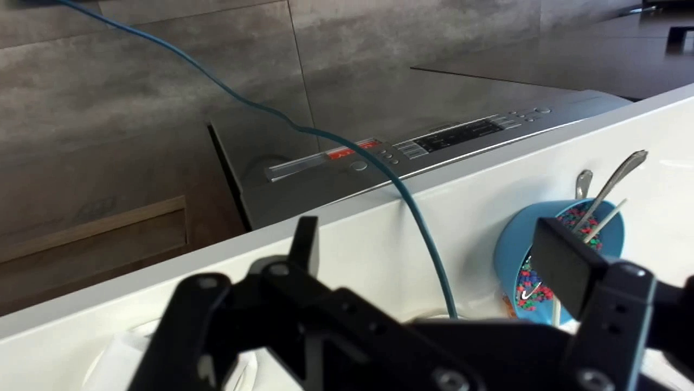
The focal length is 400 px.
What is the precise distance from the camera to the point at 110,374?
1.088 feet

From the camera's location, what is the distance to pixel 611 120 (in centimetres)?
51.1

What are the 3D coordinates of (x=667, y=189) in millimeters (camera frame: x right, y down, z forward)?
(471, -11, 592)

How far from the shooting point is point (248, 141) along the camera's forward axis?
743 mm

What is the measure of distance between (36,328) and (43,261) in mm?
215

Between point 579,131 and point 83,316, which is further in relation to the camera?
point 579,131

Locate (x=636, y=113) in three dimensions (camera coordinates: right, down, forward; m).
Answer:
(0.368, -0.107, 0.512)

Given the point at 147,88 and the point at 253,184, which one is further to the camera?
the point at 147,88

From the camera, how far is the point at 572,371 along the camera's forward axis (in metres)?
0.07

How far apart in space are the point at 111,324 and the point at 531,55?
1.13 m

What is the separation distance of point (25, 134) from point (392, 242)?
3.424ft

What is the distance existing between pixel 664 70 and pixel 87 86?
1273 millimetres

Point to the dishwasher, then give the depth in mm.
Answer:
(304, 199), 457 mm

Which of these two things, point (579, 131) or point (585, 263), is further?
point (579, 131)

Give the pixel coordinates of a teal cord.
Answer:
[404,188]

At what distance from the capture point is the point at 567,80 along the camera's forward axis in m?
0.77

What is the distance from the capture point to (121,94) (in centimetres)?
104.7

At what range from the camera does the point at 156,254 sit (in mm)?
445

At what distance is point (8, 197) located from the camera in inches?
28.94
